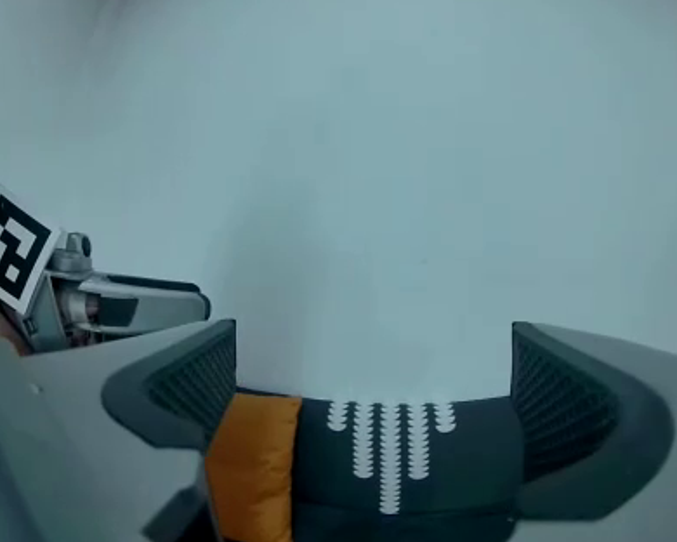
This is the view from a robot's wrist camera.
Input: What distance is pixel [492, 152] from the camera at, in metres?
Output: roughly 0.516 m
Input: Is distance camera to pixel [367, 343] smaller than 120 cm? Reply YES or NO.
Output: YES
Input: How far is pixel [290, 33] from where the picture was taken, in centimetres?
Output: roughly 59.6 cm
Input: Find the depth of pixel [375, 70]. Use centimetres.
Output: roughly 55.4 cm
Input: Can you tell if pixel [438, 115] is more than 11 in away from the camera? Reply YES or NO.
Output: YES
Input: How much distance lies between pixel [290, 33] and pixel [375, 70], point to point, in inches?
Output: roughly 12.8 in
